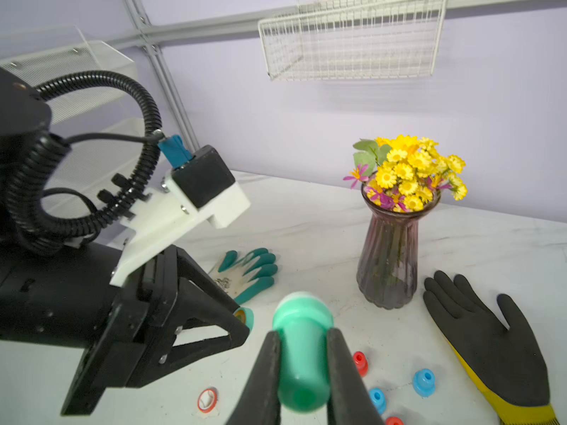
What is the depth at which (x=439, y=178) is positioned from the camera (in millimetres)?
269

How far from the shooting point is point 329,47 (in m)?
0.48

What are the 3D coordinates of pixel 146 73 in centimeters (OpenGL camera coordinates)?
(-39.9, 38.2, -72.5)

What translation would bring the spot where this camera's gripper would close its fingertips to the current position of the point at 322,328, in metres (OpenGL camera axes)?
(0.007, 0.007, 0.003)

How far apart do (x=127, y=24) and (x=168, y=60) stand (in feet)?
0.37

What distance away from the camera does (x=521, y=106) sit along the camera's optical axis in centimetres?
40.2

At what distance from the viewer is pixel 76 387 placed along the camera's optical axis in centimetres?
12.9

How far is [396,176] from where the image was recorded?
0.27 m

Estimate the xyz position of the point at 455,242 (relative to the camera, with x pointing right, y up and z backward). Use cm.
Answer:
(36.1, -5.8, -47.2)

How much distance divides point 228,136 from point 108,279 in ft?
2.31

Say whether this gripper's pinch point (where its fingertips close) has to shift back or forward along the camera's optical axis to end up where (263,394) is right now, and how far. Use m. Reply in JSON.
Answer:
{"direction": "back", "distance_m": 0.031}

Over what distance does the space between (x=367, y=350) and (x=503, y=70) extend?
0.51 metres

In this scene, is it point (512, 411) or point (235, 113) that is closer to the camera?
point (512, 411)

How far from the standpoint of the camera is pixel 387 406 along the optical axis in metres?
0.32

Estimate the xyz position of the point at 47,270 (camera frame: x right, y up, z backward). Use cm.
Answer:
(-12.3, -2.8, -13.5)

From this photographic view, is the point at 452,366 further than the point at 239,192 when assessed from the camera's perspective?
Yes

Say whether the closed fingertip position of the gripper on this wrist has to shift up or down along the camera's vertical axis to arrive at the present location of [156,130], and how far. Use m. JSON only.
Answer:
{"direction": "up", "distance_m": 0.096}

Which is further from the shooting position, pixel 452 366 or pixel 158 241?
pixel 452 366

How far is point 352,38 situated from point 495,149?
365mm

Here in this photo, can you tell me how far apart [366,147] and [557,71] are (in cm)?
36.9

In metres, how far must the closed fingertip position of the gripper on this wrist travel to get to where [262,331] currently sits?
0.36

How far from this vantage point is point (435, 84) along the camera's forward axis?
448 mm

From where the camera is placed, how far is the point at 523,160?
447 millimetres

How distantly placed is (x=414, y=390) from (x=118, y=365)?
36.4cm

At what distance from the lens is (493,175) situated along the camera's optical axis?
487mm

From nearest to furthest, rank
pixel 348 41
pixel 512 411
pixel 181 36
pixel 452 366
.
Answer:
1. pixel 512 411
2. pixel 452 366
3. pixel 348 41
4. pixel 181 36

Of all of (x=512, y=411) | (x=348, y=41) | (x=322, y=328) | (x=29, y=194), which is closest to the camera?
(x=322, y=328)
